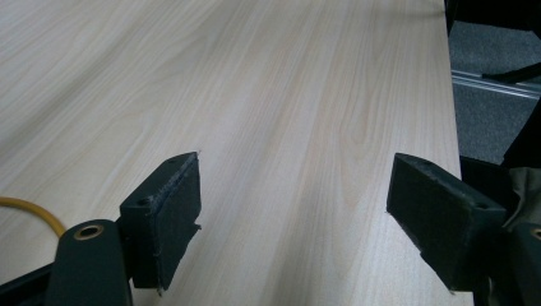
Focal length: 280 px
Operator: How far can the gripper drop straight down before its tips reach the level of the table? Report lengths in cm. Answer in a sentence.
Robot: The tips are 6.5cm up.
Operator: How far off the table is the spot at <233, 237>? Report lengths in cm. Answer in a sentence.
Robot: It's 0.0cm up.
